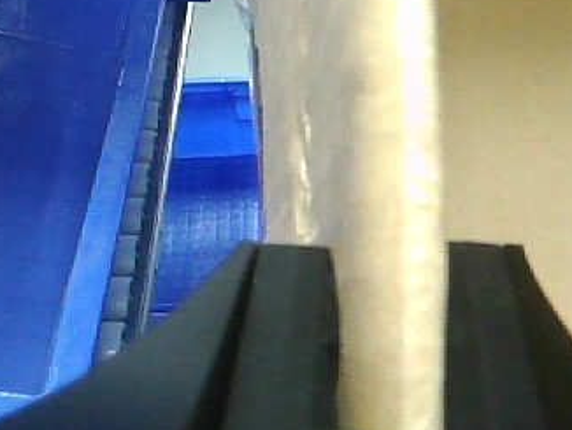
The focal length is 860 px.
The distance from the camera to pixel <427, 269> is 94 millimeters.
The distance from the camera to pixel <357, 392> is 96 millimeters.
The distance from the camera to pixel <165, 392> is 82 millimeters.
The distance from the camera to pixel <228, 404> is 89 millimeters.
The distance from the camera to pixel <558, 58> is 348 millimeters.
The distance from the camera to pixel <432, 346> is 92 millimeters.
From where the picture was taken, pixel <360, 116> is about 97 millimeters away.
